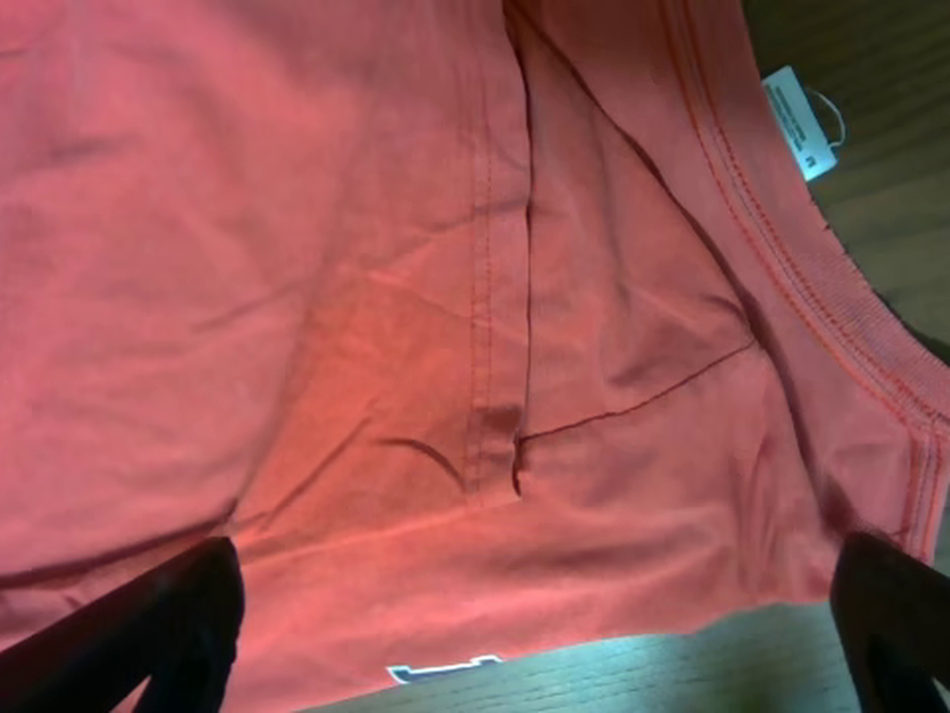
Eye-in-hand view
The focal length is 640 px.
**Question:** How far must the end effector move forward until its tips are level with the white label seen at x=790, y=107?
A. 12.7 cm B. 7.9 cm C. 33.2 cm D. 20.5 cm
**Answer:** A

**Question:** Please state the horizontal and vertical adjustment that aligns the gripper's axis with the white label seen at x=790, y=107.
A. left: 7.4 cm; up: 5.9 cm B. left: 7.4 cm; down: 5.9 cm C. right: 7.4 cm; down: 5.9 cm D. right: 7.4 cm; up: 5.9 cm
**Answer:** D

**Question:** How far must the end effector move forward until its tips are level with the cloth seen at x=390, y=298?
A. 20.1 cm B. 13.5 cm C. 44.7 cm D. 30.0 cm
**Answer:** B

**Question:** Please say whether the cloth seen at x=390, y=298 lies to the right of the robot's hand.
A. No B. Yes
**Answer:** A

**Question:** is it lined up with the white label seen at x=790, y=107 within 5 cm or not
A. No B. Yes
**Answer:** A

